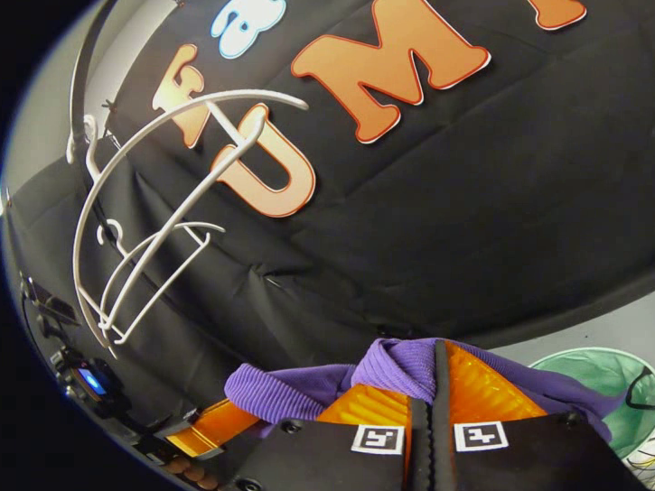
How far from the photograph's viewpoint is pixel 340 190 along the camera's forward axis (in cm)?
76.6

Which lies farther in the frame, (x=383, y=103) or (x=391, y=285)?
(x=391, y=285)

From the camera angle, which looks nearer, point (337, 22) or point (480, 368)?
point (480, 368)

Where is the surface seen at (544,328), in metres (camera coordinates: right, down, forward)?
(0.844, 0.421, 0.890)

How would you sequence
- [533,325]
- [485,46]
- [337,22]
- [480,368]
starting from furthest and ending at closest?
1. [533,325]
2. [337,22]
3. [485,46]
4. [480,368]

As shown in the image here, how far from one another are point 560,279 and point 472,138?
63.0 centimetres

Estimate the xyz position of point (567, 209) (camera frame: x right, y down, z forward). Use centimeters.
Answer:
(62.4, -9.9, 55.9)

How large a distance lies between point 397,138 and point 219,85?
1.810 ft

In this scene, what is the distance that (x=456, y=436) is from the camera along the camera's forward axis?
0.201 feet

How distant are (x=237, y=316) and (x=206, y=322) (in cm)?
13.6

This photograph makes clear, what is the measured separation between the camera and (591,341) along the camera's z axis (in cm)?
71.8

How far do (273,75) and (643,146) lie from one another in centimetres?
99.2

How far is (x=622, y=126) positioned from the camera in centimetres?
34.6

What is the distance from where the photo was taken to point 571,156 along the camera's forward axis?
46.7 centimetres

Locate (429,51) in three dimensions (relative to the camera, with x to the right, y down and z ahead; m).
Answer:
(0.178, -0.466, 0.452)

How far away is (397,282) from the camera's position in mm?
944

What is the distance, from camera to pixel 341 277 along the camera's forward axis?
3.315 feet

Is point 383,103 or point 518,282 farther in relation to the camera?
point 518,282

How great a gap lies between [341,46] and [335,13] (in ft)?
0.357

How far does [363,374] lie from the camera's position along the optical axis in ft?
0.378

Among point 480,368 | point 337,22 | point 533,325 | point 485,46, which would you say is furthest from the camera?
point 533,325

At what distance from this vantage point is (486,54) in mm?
407

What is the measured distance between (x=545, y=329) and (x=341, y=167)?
106.6 cm
